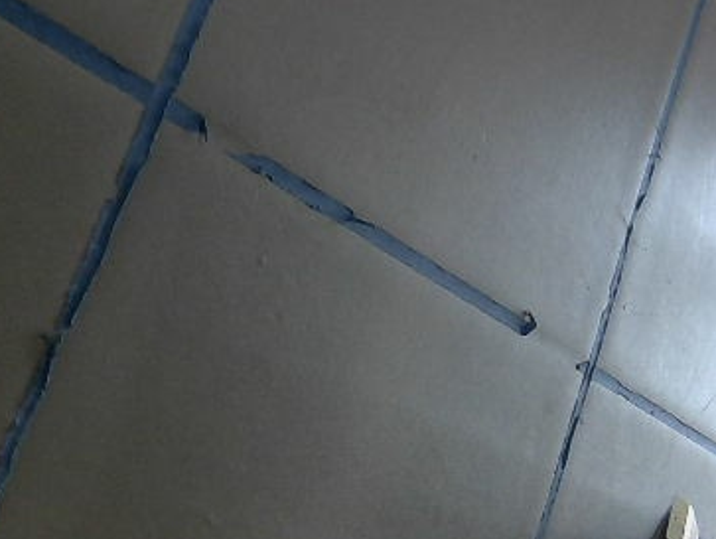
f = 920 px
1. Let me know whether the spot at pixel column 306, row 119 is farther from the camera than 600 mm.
no
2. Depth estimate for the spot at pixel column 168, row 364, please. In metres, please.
0.408 m
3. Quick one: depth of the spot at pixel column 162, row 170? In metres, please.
0.398 m
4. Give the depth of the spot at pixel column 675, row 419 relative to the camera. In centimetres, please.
76.9 cm
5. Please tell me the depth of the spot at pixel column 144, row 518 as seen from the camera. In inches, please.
16.0 in
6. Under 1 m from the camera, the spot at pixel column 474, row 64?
yes
